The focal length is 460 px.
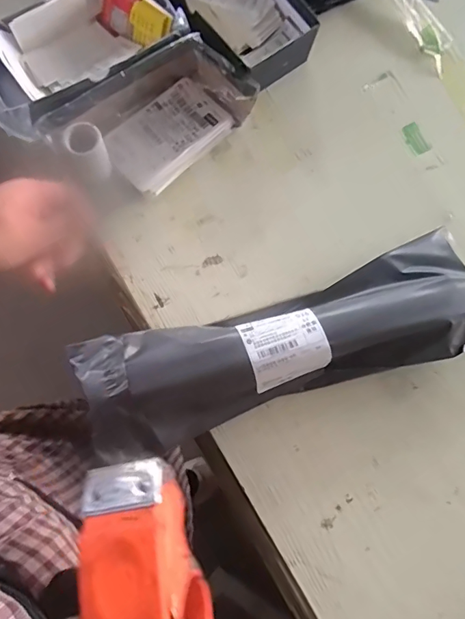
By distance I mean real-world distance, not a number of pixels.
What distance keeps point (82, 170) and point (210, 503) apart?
3.403ft

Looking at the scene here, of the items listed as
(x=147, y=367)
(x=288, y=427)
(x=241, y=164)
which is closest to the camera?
(x=147, y=367)

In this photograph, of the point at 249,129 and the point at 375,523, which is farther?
the point at 249,129

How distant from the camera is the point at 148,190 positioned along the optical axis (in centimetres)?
51.5

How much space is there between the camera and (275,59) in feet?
1.686

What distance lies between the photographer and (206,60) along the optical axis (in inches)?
20.59

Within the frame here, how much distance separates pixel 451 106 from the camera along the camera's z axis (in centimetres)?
56.9

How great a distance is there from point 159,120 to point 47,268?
0.868 feet

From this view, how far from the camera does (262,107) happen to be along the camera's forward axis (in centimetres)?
55.8

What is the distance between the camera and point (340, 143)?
55.7 cm

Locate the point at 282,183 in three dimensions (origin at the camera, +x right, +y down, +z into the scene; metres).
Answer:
(0.058, -0.150, 0.543)

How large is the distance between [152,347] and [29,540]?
189 mm

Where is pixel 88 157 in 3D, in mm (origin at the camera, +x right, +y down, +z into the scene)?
(-150, -158, 466)

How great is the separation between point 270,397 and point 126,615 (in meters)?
0.238

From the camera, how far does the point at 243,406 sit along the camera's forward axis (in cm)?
46.3

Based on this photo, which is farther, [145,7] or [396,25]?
[396,25]

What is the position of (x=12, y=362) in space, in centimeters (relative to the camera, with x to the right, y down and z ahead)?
(-49.1, 11.8, 100.3)

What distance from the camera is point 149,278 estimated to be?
501 millimetres

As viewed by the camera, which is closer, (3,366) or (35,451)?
(35,451)

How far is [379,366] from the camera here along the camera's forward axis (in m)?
0.477

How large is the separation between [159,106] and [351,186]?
0.807 ft

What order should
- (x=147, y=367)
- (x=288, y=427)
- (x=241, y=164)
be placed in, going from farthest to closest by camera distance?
(x=241, y=164)
(x=288, y=427)
(x=147, y=367)

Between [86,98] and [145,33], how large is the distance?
116 millimetres
